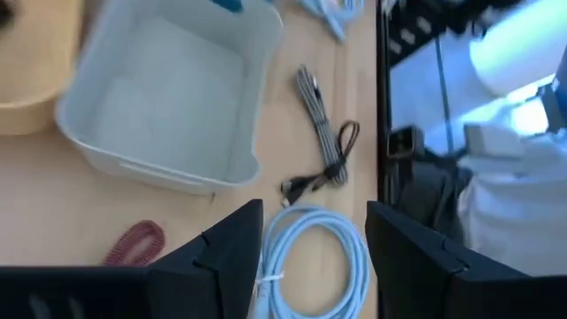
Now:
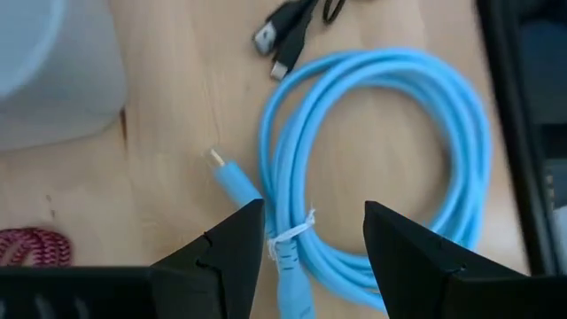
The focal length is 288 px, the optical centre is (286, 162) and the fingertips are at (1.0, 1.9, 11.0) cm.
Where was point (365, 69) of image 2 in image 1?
[323, 218]
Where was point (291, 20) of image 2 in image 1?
[299, 184]
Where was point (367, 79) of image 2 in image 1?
[323, 222]
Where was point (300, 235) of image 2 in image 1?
[275, 284]
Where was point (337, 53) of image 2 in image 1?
[313, 205]
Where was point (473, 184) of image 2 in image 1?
[356, 296]
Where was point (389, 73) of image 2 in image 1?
[333, 223]
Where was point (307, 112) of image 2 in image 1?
[295, 227]
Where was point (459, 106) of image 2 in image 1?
[358, 252]
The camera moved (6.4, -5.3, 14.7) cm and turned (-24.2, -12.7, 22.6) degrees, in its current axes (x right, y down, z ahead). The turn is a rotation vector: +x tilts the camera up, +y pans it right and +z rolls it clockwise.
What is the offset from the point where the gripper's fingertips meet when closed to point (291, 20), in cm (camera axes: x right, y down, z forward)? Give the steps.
Match in image 1: (299, 184)
Lens distortion: small
With the camera's turn undone = (299, 184) rotated by (24.2, 12.7, -22.6) degrees = (350, 38)
Disparity in x = 350 − 291 = 59 px
Pixels from centre = 350 − 286 = 64 px
Depth = (focal length × move right − pixels from centre × move ahead) ÷ disparity = (288 × 6.4 − 64 × 14.7) ÷ 59 = (1843.2 − 940.8) ÷ 59 = 902.4 ÷ 59 = 15.3 cm
Right of the camera = (x − centre x) × depth ÷ focal length = (291 − 286) × 15.3 ÷ 288 = 0.3 cm
Down from the camera = (y − centre y) × depth ÷ focal length = (20 − 162) × 15.3 ÷ 288 = -7.5 cm
From the fingertips = (right, down, depth) − fingertips = (0.3, -7.5, 15.3) − (1.0, 1.9, 11.0) = (-0.7, -9.4, 4.3) cm
Is that point where the fingertips would close? no
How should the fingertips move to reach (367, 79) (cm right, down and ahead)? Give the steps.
Match in image 1: (323, 222)
Lens distortion: small
With the camera's turn undone = (323, 222) rotated by (24.2, 12.7, -22.6) degrees = (388, 67)
Disparity in x = 388 − 367 = 21 px
Pixels from centre = 388 − 286 = 102 px
Depth = (focal length × move right − pixels from centre × move ahead) ÷ disparity = (288 × 6.4 − 102 × 14.7) ÷ 21 = (1843.2 − 1499.4) ÷ 21 = 343.8 ÷ 21 = 16.4 cm
Right of the camera = (x − centre x) × depth ÷ focal length = (367 − 286) × 16.4 ÷ 288 = 4.6 cm
Down from the camera = (y − centre y) × depth ÷ focal length = (79 − 162) × 16.4 ÷ 288 = -4.7 cm
From the fingertips = (right, down, depth) − fingertips = (4.6, -4.7, 16.4) − (1.0, 1.9, 11.0) = (3.6, -6.6, 5.4) cm
Is that point where the fingertips would close? no
